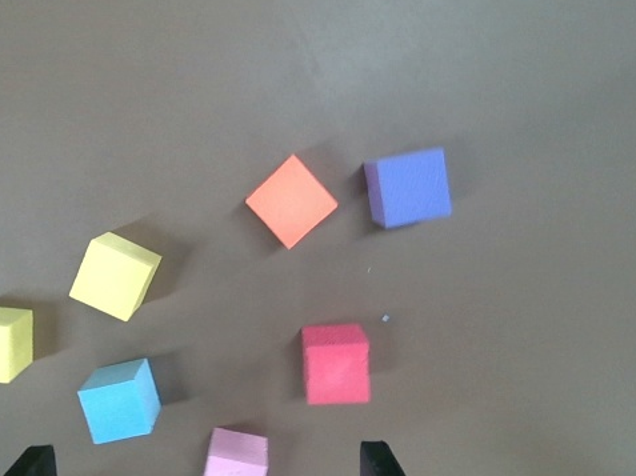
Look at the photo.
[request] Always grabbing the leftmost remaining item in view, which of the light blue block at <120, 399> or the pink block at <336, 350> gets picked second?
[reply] the pink block
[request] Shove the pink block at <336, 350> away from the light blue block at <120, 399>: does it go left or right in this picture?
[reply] right
